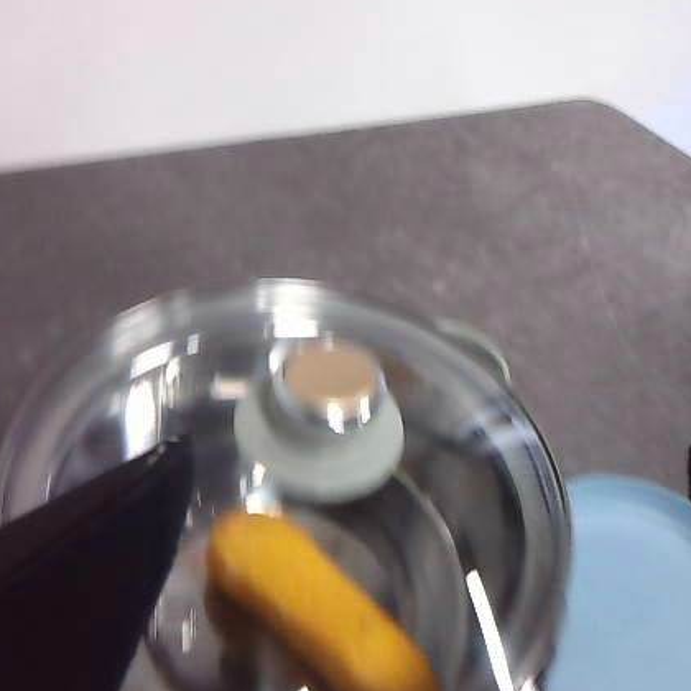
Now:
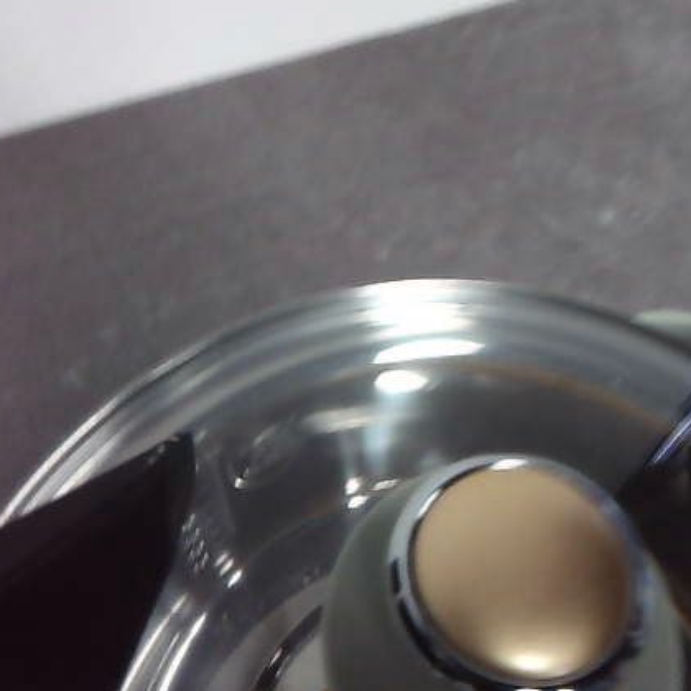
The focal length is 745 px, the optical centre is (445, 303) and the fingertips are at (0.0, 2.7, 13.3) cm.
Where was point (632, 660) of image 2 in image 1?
[375, 414]
